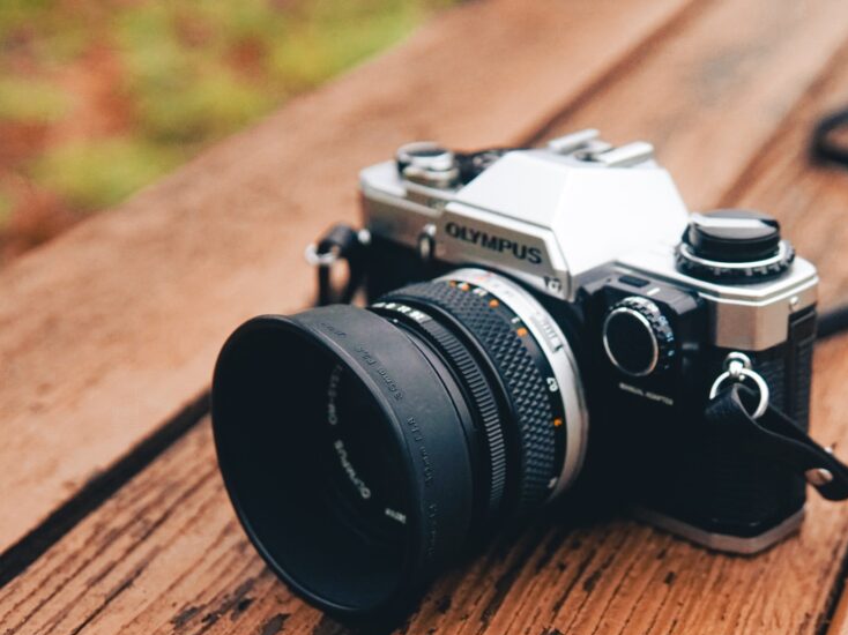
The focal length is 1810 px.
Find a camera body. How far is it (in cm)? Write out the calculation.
Pixel: (617, 314)
Edges: (410, 144), (801, 482)
Apparent span = sqrt((801 - 410)**2 + (482 - 144)**2) = 517 px
Real span ~ 12.1 cm
Distance from the camera = focal length * real span / apparent span = 1810 * 12.1 / 517 = 42.4 cm
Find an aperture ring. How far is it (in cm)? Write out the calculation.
Pixel: (512, 376)
Edges: (455, 282), (557, 483)
Apparent span = sqrt((557 - 455)**2 + (483 - 282)**2) = 225 px
Real span ~ 5.1 cm
Distance from the camera = focal length * real span / apparent span = 1810 * 5.1 / 225 = 41.0 cm
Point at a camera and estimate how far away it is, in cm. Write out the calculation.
Pixel: (514, 366)
Edges: (222, 461), (813, 277)
Apparent span = sqrt((813 - 222)**2 + (461 - 277)**2) = 619 px
Real span ~ 14.3 cm
Distance from the camera = focal length * real span / apparent span = 1810 * 14.3 / 619 = 41.8 cm
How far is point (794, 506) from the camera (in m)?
0.433
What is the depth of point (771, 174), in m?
0.631
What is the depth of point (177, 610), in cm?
40.4
